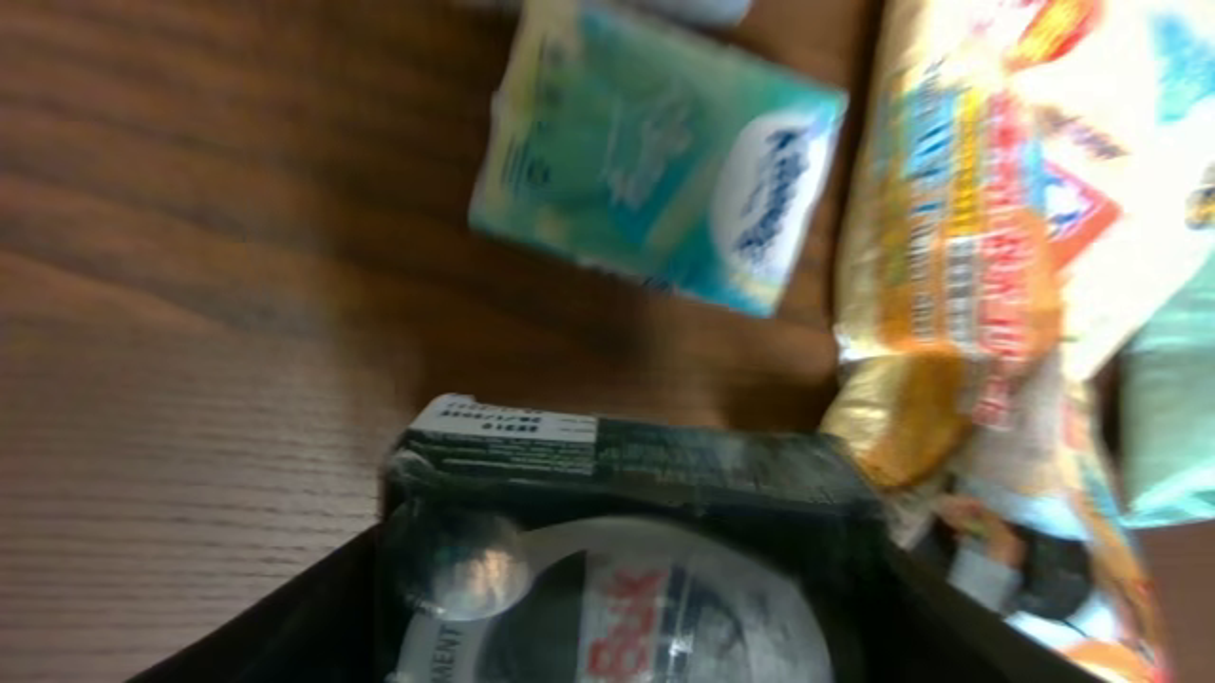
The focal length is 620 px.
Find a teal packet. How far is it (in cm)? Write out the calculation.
Pixel: (655, 169)
Edges: (494, 101), (814, 205)
Size in the image = √((814 − 494)² + (205 − 101)²) = 336 px
True size ≈ 7.2 cm
Depth = focal length × true size / size in the image = 620 × 7.2 / 336 = 13.3 cm
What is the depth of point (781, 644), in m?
0.074
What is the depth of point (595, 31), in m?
0.123
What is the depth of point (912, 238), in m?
0.146
